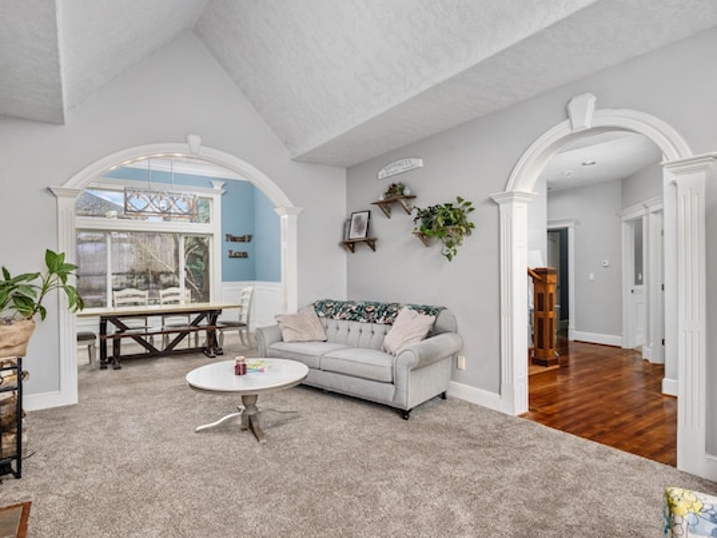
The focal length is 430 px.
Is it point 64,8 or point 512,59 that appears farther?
point 512,59

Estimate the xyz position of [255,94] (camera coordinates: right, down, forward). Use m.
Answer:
(-1.13, -1.92, 4.75)

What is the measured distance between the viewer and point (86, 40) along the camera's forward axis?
301 centimetres

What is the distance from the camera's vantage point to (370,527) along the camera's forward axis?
2.08m

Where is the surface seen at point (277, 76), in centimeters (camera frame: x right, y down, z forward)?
(-82, -193, 436)

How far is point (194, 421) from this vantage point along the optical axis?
11.5 ft

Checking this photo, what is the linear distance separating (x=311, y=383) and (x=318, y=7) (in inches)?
129

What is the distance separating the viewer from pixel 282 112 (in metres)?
4.74

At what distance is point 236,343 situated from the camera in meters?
7.17

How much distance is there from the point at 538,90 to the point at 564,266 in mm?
5747

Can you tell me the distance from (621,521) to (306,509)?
61.0 inches

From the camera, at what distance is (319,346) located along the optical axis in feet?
14.6

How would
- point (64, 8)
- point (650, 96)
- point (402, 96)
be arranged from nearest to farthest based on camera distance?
1. point (64, 8)
2. point (650, 96)
3. point (402, 96)

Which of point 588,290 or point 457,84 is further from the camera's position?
point 588,290

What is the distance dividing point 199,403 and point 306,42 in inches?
132

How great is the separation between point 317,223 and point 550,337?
127 inches

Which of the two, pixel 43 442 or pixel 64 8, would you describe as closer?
pixel 64 8

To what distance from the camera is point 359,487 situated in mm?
2446

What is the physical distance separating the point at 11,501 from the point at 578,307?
7.78 meters

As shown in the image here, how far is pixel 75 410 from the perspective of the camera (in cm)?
378

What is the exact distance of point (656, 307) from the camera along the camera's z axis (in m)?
5.42

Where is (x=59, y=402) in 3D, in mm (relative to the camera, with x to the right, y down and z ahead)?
(-2699, 1204, 3888)

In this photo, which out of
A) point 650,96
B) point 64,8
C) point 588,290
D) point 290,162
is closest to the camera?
point 64,8
